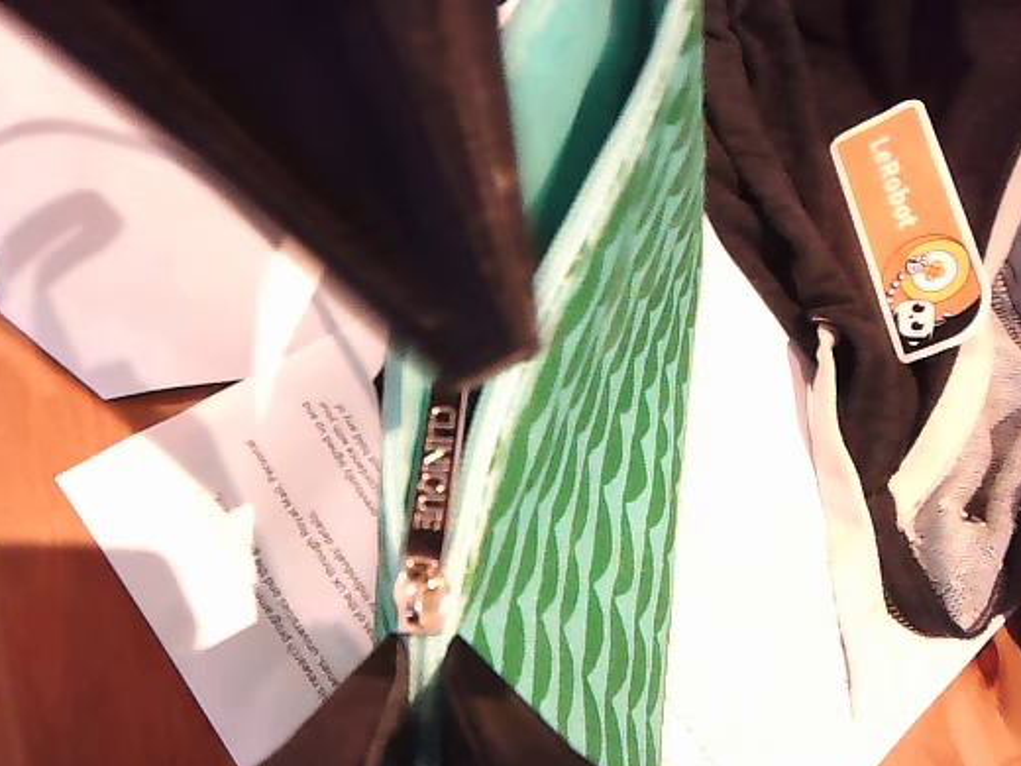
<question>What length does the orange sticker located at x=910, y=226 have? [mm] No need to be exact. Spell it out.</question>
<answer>one hundred millimetres</answer>
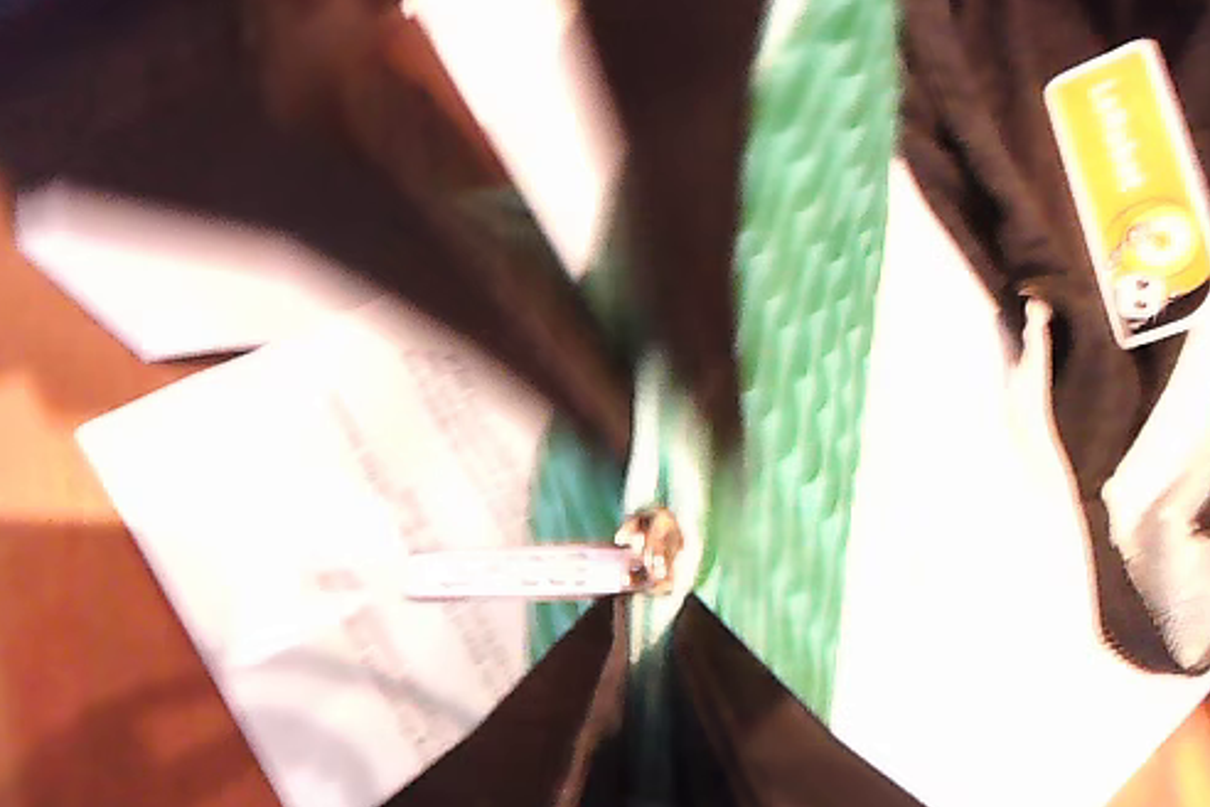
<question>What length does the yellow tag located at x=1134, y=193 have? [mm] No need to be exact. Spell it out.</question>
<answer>one hundred millimetres</answer>
